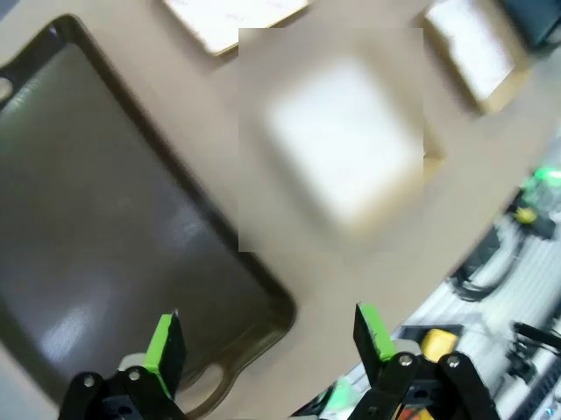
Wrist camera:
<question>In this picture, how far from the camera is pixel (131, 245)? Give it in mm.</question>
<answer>271mm from the camera.</answer>
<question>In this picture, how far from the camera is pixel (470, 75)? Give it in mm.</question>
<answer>325mm from the camera.</answer>
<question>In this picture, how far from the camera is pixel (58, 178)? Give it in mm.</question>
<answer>252mm from the camera.</answer>
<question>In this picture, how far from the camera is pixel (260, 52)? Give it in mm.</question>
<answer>282mm from the camera.</answer>
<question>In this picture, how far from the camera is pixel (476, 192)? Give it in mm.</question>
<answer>345mm from the camera.</answer>
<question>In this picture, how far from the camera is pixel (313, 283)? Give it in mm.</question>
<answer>312mm from the camera.</answer>
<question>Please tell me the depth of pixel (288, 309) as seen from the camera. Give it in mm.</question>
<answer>I'd say 285mm.</answer>
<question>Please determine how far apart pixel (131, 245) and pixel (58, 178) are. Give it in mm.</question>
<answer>About 98mm, straight-line.</answer>
